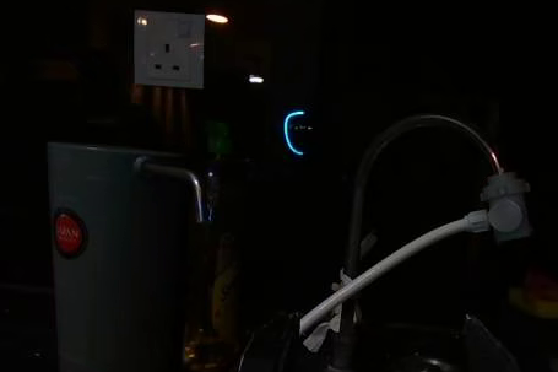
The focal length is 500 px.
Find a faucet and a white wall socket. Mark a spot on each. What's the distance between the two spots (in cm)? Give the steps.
Faucet: at (340, 364), depth ≈ 56.5 cm
White wall socket: at (168, 38), depth ≈ 56.7 cm
Difference in the image plane ≈ 41.8 cm
Depth difference = 56.7 − 56.5 = 0.2 cm
Straight-line distance = √(difference in the image plane² + depth difference²) = √(41.8² + 0.2²) = 41.8 cm
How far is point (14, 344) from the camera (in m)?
0.564
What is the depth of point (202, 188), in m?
0.383
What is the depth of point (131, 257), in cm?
46.7
